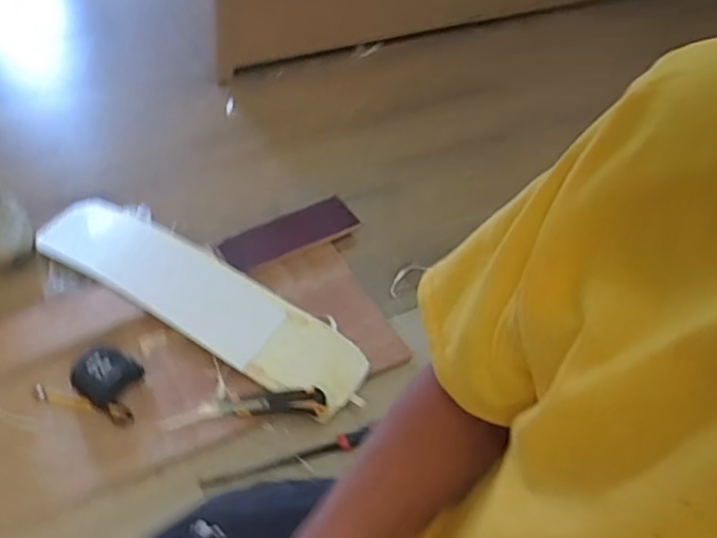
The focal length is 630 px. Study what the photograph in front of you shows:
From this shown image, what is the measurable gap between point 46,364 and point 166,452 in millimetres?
220

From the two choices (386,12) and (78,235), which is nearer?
(78,235)

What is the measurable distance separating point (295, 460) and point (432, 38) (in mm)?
1227

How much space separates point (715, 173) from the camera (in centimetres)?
23.8

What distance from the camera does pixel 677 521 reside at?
0.779 ft

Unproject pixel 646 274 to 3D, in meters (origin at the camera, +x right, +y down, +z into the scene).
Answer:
(0.103, 0.002, 0.250)

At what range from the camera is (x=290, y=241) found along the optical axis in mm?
1088

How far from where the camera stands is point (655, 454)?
242 millimetres

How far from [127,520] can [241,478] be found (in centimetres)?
15.6

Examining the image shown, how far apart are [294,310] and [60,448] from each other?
1.288 ft

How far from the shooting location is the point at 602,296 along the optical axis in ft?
0.868

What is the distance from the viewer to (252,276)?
3.313ft

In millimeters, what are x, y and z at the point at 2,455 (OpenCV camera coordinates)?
(-471, 247, 764)

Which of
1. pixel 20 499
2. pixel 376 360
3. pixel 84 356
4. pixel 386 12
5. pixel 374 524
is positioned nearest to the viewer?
pixel 374 524

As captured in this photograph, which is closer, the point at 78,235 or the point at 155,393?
the point at 155,393

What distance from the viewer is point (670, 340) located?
23.9 cm

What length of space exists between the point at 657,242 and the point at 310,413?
0.689 m

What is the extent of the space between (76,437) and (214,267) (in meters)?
0.342

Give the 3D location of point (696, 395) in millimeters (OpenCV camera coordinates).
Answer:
(111, 42, 230)

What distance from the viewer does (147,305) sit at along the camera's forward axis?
3.130 ft

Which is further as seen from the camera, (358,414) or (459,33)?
(459,33)

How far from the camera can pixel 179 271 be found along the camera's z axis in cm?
98.3

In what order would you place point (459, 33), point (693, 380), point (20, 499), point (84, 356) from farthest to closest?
point (459, 33), point (84, 356), point (20, 499), point (693, 380)
